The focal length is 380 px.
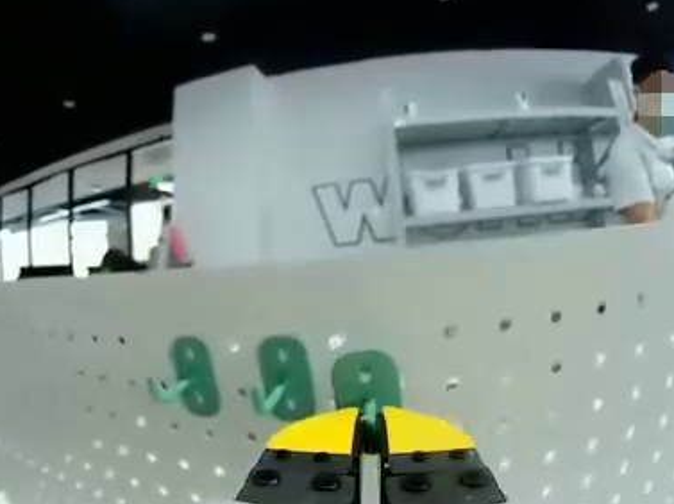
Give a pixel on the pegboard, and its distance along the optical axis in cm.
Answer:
(578, 381), 15.2 cm

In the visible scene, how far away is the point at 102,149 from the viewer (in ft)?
11.890

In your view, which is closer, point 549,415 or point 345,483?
point 345,483

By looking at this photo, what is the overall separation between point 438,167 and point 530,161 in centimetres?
68.8

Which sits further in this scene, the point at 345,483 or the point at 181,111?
the point at 181,111

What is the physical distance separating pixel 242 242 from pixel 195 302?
2559mm

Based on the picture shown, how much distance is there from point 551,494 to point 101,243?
4504mm

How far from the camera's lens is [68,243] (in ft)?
12.332

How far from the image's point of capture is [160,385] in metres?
0.189

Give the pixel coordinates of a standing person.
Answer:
(646, 158)

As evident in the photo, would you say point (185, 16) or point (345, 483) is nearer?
point (345, 483)

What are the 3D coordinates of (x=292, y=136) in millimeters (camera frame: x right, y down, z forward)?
(-348, -868, 2770)

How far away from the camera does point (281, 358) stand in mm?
176

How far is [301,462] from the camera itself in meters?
0.075

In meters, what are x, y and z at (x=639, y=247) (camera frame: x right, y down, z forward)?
(0.152, 0.000, 0.147)

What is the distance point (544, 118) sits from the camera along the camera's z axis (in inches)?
78.44

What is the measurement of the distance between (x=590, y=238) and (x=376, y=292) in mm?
107

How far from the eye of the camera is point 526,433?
157 millimetres

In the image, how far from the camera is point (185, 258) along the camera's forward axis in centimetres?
269.4
